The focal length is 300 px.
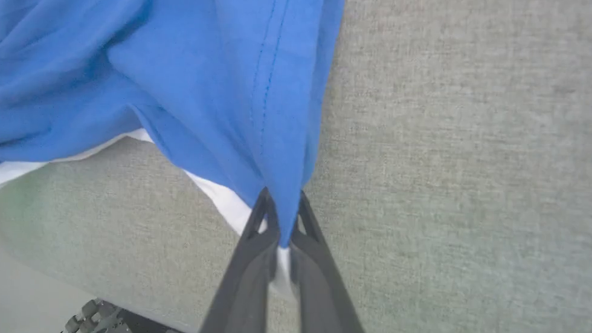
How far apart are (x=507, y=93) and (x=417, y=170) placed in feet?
0.133

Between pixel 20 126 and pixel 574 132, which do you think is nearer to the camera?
pixel 574 132

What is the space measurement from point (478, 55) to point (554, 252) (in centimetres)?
7.4

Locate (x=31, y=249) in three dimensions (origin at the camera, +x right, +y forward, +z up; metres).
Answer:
(-0.218, 0.223, -0.069)

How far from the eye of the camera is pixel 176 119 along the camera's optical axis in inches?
5.74

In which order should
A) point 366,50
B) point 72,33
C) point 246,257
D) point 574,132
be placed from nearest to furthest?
1. point 246,257
2. point 574,132
3. point 366,50
4. point 72,33

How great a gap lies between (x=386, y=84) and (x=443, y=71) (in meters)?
0.021

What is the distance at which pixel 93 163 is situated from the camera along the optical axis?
0.189 meters

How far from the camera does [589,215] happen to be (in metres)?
0.103

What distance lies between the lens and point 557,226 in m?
0.106

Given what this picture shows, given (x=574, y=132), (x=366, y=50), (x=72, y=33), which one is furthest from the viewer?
(x=72, y=33)

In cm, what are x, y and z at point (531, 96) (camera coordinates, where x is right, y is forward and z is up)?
(8.3, 10.9, 2.5)

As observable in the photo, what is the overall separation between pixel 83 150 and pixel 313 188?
14.3 centimetres

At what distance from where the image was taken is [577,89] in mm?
105

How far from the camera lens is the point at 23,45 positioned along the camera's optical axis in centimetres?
17.1

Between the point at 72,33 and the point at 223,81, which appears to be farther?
the point at 72,33

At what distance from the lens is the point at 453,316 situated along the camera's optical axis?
11.7cm

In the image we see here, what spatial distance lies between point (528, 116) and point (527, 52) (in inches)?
0.90

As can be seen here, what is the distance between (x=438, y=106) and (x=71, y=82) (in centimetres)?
19.5

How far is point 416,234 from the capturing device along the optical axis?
12.2cm

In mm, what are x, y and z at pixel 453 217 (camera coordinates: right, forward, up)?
(59, 117, -19)

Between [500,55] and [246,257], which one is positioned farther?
[500,55]

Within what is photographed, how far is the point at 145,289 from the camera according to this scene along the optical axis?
0.576 feet
